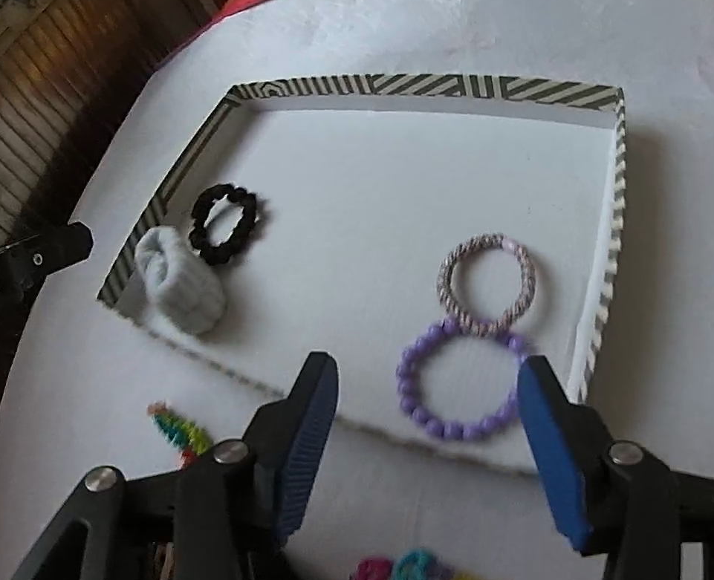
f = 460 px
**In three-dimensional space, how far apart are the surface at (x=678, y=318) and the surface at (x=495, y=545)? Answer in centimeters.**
14.6

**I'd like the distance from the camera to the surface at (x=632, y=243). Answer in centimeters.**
21.7

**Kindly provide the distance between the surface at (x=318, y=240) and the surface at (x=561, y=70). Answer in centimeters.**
21.8

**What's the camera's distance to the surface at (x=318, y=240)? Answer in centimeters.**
29.9

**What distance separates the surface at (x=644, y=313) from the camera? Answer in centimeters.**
19.9

